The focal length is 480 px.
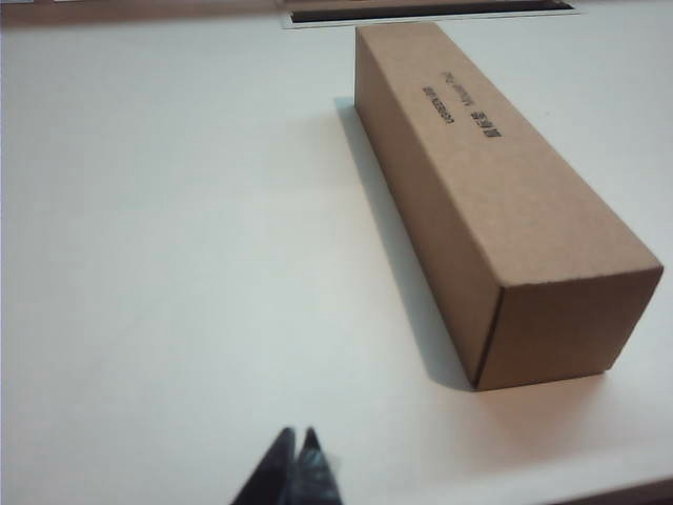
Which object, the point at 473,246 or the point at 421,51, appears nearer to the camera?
the point at 473,246

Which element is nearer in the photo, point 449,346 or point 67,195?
point 449,346

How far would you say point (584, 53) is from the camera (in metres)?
0.523

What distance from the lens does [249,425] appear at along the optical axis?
0.203 m

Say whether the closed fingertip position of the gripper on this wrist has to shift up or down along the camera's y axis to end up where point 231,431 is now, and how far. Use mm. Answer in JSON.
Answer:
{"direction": "down", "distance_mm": 37}

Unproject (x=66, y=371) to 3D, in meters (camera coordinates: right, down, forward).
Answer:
(-0.129, 0.055, 0.222)

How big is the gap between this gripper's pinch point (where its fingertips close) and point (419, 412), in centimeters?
12.4

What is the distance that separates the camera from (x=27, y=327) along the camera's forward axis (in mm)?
241

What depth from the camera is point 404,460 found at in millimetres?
193

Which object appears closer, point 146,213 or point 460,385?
point 460,385

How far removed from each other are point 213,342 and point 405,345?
9.4cm

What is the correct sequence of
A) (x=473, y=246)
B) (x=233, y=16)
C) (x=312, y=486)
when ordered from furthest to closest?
1. (x=233, y=16)
2. (x=473, y=246)
3. (x=312, y=486)

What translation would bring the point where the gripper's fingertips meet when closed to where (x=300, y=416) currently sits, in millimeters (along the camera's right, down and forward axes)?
(-10, 32, 112)

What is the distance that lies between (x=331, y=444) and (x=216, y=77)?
0.390 metres

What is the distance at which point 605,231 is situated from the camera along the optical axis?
0.637 feet

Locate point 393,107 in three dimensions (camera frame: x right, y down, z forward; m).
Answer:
(0.030, -0.090, 0.295)

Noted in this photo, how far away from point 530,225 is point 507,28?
1.571 feet

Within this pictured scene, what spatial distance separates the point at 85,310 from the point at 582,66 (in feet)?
1.652

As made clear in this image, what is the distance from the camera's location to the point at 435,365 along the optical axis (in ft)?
0.740

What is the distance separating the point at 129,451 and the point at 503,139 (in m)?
0.227

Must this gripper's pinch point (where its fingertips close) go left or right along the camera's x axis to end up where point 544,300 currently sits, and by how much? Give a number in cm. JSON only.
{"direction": "right", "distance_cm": 8.4}

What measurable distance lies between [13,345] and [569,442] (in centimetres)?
25.9

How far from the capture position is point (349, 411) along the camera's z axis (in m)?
0.208

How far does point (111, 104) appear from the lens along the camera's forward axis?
16.64 inches

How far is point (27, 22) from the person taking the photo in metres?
0.590

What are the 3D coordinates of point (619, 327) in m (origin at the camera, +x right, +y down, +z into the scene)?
(0.114, 0.031, 0.199)

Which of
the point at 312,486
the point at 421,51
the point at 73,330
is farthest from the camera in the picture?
the point at 421,51
